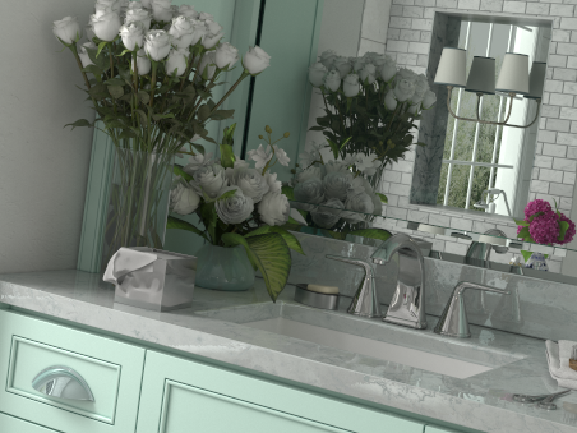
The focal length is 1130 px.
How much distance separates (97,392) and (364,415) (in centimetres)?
60

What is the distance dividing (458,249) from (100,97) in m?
0.89

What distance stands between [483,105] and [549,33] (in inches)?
8.8

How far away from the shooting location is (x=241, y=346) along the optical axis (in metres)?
2.09

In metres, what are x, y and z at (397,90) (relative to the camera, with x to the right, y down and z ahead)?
(0.27, -0.31, 2.73)

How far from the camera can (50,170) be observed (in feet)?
8.43

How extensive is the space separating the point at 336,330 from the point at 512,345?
1.30ft

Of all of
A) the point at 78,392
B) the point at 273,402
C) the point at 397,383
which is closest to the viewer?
the point at 397,383

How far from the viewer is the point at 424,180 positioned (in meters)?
2.69

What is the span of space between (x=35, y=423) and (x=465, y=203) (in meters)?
1.07

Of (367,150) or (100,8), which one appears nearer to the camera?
(100,8)

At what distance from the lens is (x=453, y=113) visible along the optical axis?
2649 mm

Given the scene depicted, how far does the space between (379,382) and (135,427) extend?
1.81ft

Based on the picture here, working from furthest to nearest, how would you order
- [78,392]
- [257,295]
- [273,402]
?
[257,295], [78,392], [273,402]

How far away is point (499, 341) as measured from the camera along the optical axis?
2.44 metres

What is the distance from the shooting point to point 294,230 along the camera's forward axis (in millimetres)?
2869

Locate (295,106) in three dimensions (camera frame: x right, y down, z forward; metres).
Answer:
(0.02, -0.28, 2.88)

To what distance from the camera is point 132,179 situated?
243 centimetres

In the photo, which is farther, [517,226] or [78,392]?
[517,226]

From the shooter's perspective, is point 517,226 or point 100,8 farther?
point 517,226

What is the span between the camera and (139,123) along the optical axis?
2400mm

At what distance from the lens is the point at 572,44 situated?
2.50m

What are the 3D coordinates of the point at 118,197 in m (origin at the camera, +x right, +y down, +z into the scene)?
(-0.36, -0.04, 2.44)
